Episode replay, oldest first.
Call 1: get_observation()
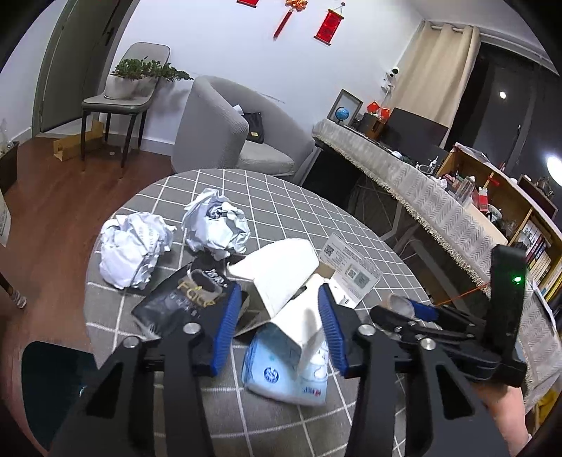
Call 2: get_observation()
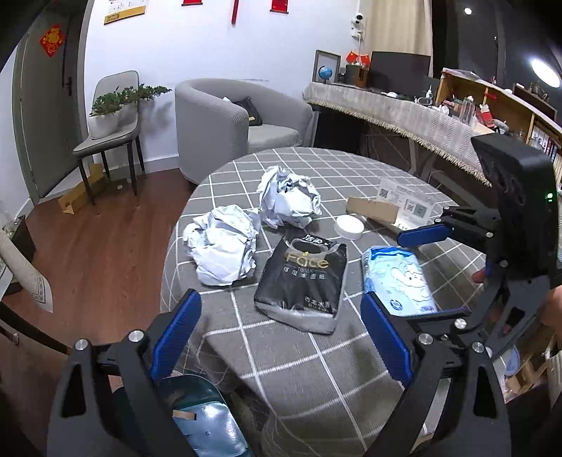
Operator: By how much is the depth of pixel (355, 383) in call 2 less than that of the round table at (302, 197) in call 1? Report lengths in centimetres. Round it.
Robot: 31 centimeters
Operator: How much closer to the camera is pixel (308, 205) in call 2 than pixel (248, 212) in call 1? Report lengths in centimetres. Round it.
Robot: 10 centimeters
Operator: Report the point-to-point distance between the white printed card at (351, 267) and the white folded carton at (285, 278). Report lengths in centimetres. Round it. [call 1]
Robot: About 12 centimeters
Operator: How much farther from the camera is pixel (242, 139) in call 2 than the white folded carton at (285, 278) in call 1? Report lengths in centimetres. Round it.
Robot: 70 centimeters
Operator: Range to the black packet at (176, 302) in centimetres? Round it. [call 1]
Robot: About 12 centimeters
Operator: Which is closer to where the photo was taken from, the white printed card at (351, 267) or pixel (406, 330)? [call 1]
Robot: Pixel (406, 330)
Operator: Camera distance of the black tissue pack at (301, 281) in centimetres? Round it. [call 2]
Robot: About 14 centimeters
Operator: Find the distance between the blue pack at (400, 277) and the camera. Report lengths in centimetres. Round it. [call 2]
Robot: About 15 centimeters
